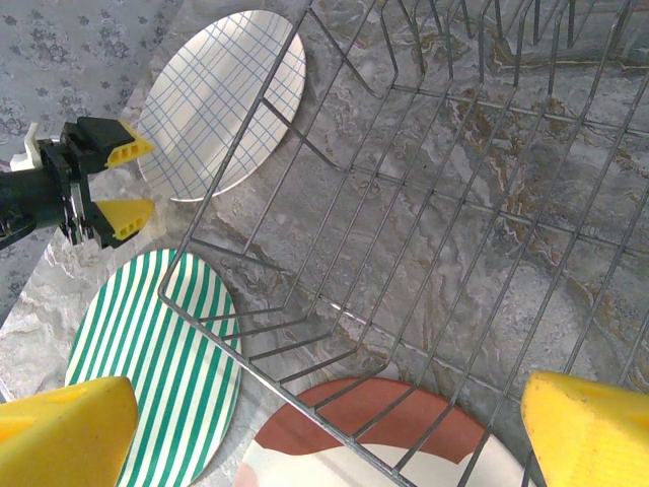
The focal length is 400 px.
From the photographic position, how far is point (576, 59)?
12.06 inches

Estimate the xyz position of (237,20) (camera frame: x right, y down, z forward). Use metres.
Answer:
(-0.112, -0.283, 0.499)

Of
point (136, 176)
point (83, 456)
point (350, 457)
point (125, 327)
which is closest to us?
point (83, 456)

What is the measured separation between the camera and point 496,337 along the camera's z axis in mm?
279

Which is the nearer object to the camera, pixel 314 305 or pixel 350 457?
pixel 350 457

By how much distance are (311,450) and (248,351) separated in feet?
0.34

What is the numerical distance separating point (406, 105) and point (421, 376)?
23.9 cm

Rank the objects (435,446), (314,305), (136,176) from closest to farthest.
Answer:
(435,446) < (314,305) < (136,176)

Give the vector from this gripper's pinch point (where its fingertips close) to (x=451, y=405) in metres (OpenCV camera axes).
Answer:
(0.082, 0.071, 0.167)

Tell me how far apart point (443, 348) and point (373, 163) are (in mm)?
172

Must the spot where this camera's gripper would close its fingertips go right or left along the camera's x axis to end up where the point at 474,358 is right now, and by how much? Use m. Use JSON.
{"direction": "right", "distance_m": 0.096}

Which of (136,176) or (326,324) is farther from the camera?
(136,176)

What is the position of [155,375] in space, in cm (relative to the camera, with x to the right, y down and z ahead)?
(-17.5, 13.5, 40.3)

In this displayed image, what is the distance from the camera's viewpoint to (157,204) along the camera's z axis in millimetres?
484

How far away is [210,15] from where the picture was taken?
0.55 metres

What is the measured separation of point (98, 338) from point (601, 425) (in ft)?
1.66

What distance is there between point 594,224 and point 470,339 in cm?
11.7

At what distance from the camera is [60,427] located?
69 millimetres

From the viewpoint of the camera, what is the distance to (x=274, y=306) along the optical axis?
0.37m

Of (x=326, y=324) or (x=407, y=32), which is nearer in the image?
(x=326, y=324)

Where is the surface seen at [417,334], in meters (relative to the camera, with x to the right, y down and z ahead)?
(0.070, 0.069, 0.304)

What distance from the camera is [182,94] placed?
52.1 cm

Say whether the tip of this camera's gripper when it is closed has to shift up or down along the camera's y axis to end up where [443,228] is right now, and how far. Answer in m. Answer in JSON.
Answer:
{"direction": "up", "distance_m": 0.048}

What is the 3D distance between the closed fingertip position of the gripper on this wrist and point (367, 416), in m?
0.23

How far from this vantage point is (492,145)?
318 millimetres

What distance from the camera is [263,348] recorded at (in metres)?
0.36

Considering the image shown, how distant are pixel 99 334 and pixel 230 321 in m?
0.19
